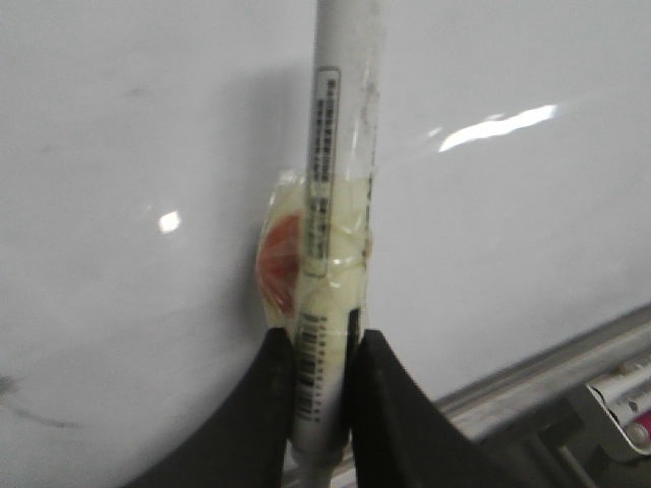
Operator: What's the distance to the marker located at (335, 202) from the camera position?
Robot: 3.6 in
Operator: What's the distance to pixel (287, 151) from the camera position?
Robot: 5.4 in
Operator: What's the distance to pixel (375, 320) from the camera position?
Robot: 6.1 in
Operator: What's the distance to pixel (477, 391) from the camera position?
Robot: 6.9 in
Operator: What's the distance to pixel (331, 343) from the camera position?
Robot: 3.7 in
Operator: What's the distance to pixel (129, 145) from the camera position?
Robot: 4.8 in
